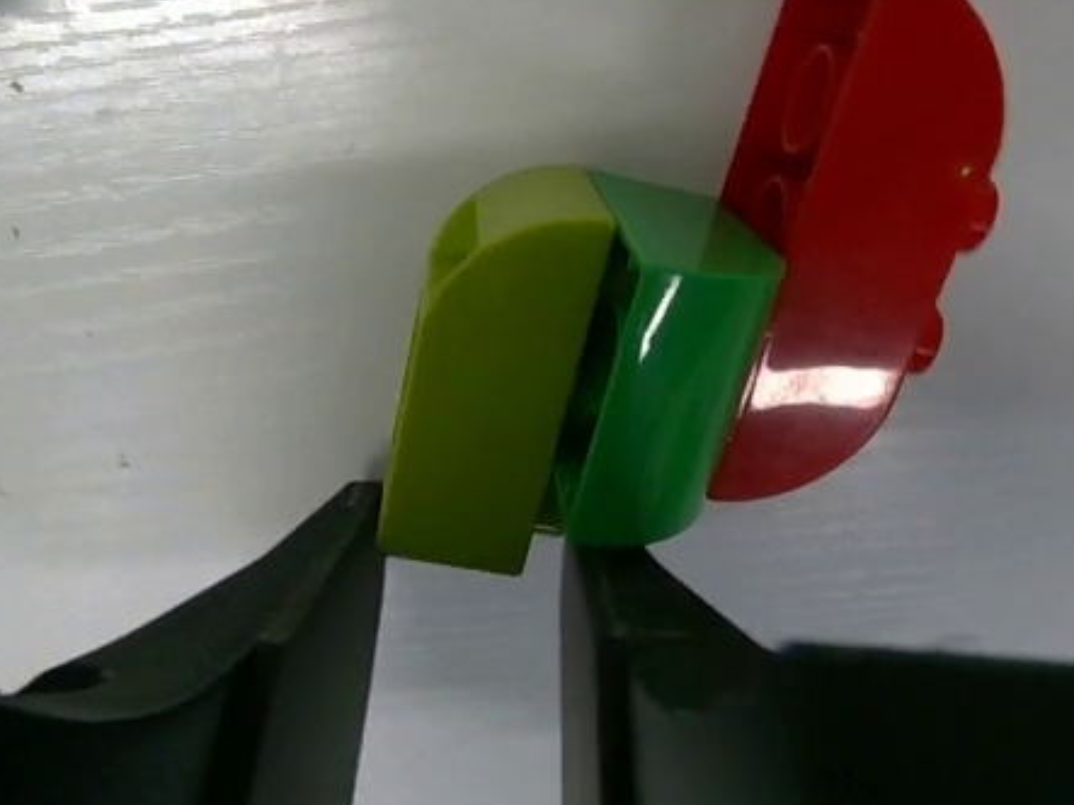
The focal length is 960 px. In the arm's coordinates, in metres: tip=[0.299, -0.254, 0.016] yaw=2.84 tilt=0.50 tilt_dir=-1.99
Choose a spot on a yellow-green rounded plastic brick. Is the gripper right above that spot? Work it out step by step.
Yellow-green rounded plastic brick: at (493, 367)
Where the gripper would land: (450, 497)
Gap right in the image ≈ 0.004 m
Gap up in the image ≈ 0.035 m
Image right, in the arm's axes = (cos(yaw), sin(yaw)) = (cos(2.84), sin(2.84)) = (-0.955, 0.297)
Image up, in the arm's axes = (-sin(yaw), cos(yaw)) = (-0.297, -0.955)
Move = gap right · image right + gap up · image up = 0.004 · (-0.955, 0.297) + 0.035 · (-0.297, -0.955) = (-0.014, -0.032) m
New position = tip + move = (0.299, -0.254) + (-0.014, -0.032) = (0.285, -0.286) m
Distance to move = √((-0.014)² + (-0.032)²) = 0.035 m
Lined up (within 0.02 m)? 0.035 ≥ 0.02, so no
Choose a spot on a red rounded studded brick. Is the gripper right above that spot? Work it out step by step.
Red rounded studded brick: at (854, 229)
Where the gripper would land: (450, 497)
Gap right in the image ≈ 0.044 m
Gap up in the image ≈ 0.049 m
Image right, in the arm's axes = (cos(yaw), sin(yaw)) = (cos(2.84), sin(2.84)) = (-0.955, 0.297)
Image up, in the arm's axes = (-sin(yaw), cos(yaw)) = (-0.297, -0.955)
Move = gap right · image right + gap up · image up = 0.044 · (-0.955, 0.297) + 0.049 · (-0.297, -0.955) = (-0.057, -0.034) m
New position = tip + move = (0.299, -0.254) + (-0.057, -0.034) = (0.242, -0.288) m
Distance to move = √((-0.057)² + (-0.034)²) = 0.066 m
Lined up (within 0.02 m)? 0.066 ≥ 0.02, so no
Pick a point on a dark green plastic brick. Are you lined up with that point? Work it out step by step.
Dark green plastic brick: at (672, 384)
Where the gripper would land: (450, 497)
Gap right in the image ≈ 0.023 m
Gap up in the image ≈ 0.035 m
Image right, in the arm's axes = (cos(yaw), sin(yaw)) = (cos(2.84), sin(2.84)) = (-0.955, 0.297)
Image up, in the arm's axes = (-sin(yaw), cos(yaw)) = (-0.297, -0.955)
Move = gap right · image right + gap up · image up = 0.023 · (-0.955, 0.297) + 0.035 · (-0.297, -0.955) = (-0.032, -0.027) m
New position = tip + move = (0.299, -0.254) + (-0.032, -0.027) = (0.267, -0.281) m
Distance to move = √((-0.032)² + (-0.027)²) = 0.042 m
Lined up (within 0.02 m)? 0.042 ≥ 0.02, so no
